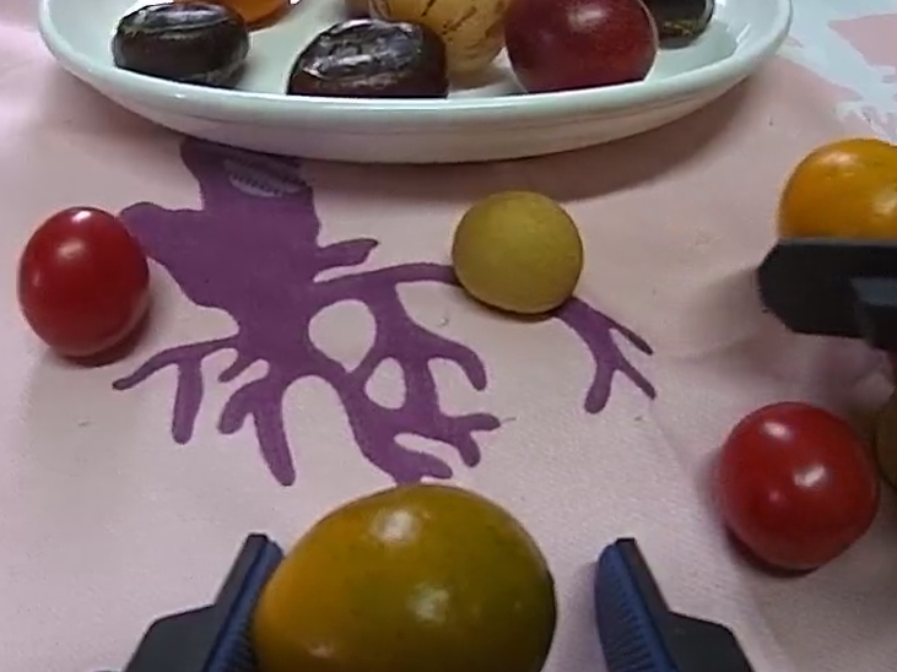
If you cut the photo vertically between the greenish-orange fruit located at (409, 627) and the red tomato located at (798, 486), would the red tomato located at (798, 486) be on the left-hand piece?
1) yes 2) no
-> 2
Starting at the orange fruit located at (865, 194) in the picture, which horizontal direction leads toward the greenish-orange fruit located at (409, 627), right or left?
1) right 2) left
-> 2
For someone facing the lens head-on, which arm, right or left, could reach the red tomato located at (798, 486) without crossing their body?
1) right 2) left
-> 2
